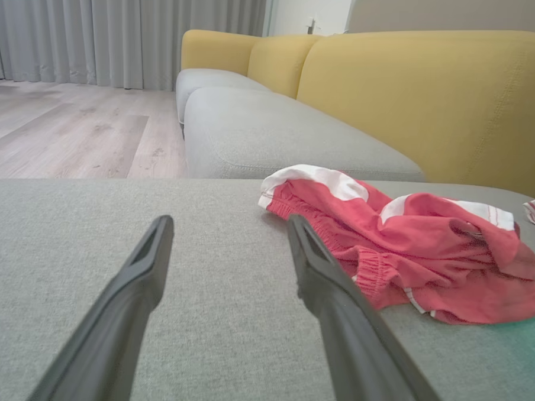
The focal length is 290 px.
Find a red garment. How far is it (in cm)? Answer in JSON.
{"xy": [432, 252], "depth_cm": 21.4}
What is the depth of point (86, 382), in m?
0.053
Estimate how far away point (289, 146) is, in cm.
67.4
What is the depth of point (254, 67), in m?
2.394
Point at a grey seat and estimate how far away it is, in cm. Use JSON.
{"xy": [255, 132], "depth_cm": 73.0}
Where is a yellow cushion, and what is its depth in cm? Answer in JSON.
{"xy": [471, 98], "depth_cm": 64.8}
